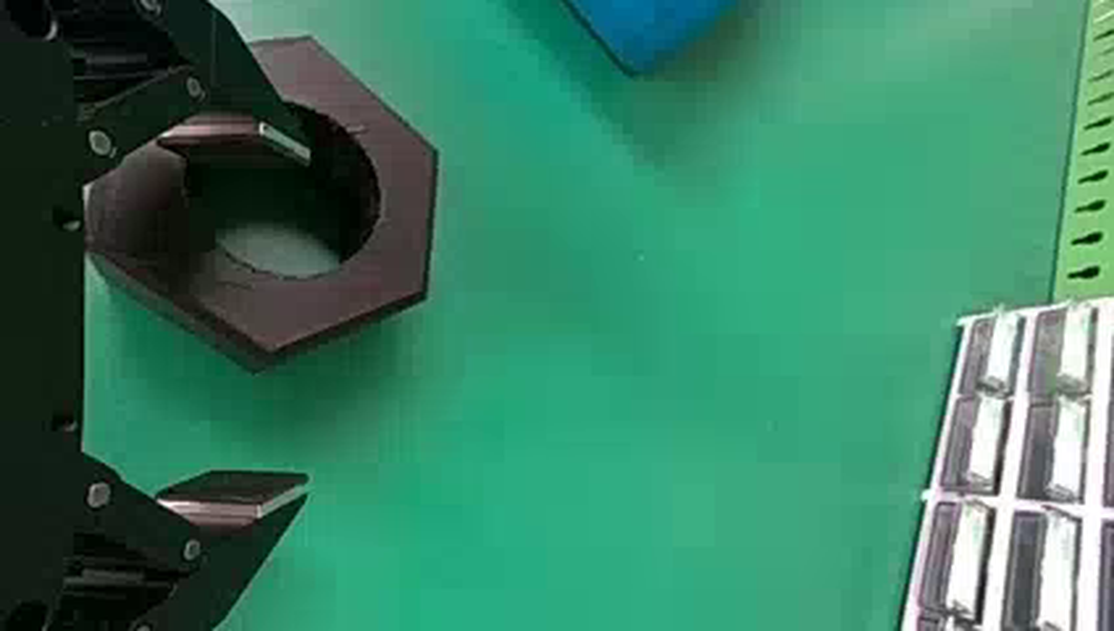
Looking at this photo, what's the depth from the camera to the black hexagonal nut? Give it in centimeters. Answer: 13.6
